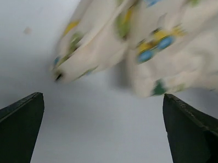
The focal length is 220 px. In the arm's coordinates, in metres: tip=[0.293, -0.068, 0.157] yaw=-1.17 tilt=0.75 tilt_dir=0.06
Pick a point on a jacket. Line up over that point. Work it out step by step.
Jacket: pixel (196, 17)
Spot straight below the gripper: (80, 74)
Error right in the picture ≈ 0.121 m
Error up in the picture ≈ 0.062 m
Picture right, in the arm's axes = (cos(yaw), sin(yaw)) = (cos(-1.17), sin(-1.17)) = (0.390, -0.921)
Picture up, in the arm's axes = (-sin(yaw), cos(yaw)) = (0.921, 0.390)
Move = error right × picture right + error up × picture up = 0.121 × (0.390, -0.921) + 0.062 × (0.921, 0.390) = (0.104, -0.087) m
Goal = tip + move = (0.293, -0.068) + (0.104, -0.087) = (0.397, -0.155) m
Length of the move = √(0.104² + (-0.087)²) = 0.136 m
Lined up to begin with (within 0.02 m)? 0.136 ≥ 0.02, so no
